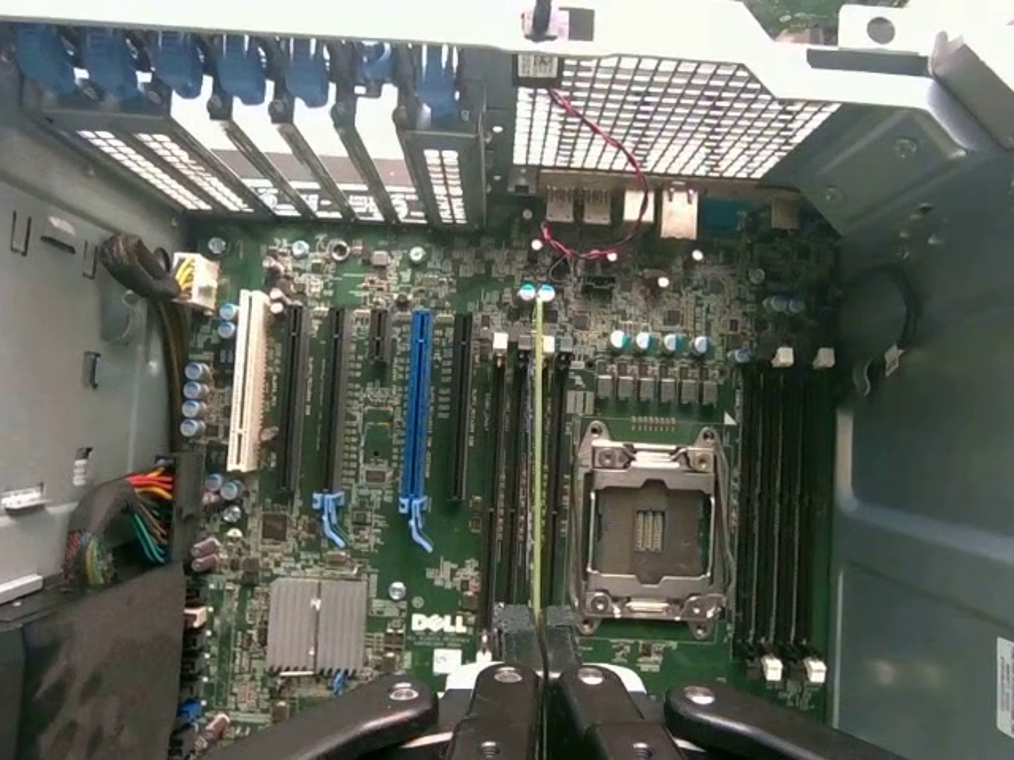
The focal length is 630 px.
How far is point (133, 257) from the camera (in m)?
0.249
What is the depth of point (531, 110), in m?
0.227
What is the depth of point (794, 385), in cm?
30.8
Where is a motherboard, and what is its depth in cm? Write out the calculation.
Location: (449, 428)
Opposite edges: (207, 481), (833, 455)
Size in the image = √((833 - 207)² + (481 - 455)²) = 627 px
Physical size ≈ 30.7 cm
Depth = focal length × physical size / size in the image = 630 × 30.7 / 627 = 30.8 cm
